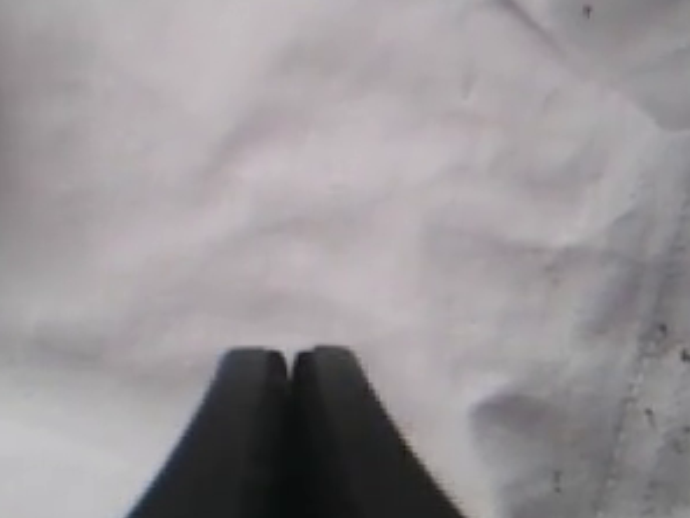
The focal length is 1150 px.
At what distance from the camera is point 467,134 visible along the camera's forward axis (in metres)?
0.178

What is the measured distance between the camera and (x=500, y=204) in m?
0.183

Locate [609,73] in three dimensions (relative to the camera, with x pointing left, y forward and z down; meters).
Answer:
(-0.040, 0.176, -0.028)

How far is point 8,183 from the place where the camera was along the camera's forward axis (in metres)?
0.164

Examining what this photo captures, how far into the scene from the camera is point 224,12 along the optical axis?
0.169 m

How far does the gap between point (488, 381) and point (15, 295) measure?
7.5cm

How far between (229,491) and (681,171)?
0.399 ft

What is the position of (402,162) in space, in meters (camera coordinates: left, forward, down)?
(-0.009, 0.177, -0.015)

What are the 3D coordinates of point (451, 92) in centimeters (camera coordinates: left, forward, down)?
(-1.6, 17.6, -2.6)

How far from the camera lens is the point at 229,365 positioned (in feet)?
0.367

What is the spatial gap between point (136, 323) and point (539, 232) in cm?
6.5

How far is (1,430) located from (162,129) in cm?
4.9

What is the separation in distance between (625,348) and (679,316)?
1.0 centimetres

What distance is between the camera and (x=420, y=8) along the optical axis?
0.572ft

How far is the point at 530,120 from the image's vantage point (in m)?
0.180

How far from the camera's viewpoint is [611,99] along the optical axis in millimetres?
182

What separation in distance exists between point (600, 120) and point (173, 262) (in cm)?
7.0

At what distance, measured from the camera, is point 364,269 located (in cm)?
17.9
